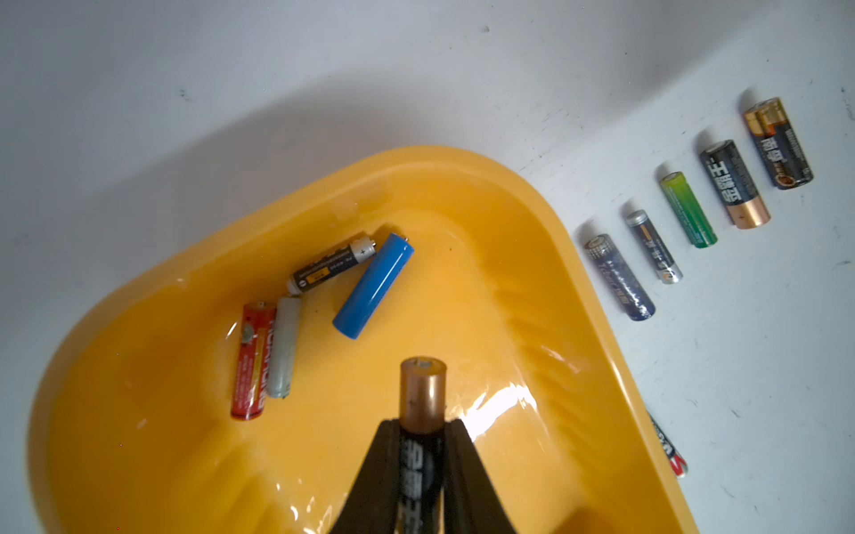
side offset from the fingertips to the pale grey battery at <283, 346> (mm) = 64 to the left
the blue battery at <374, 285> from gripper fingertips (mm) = 62
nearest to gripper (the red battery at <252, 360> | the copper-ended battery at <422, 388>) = copper-ended battery
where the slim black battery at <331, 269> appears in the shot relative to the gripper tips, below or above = above
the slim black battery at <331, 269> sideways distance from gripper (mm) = 42 to the left
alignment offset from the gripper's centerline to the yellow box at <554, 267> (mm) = 48 to the right and 36 up
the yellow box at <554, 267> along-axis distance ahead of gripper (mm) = 36
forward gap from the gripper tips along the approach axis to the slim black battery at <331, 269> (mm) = 58
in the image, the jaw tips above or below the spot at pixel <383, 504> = above
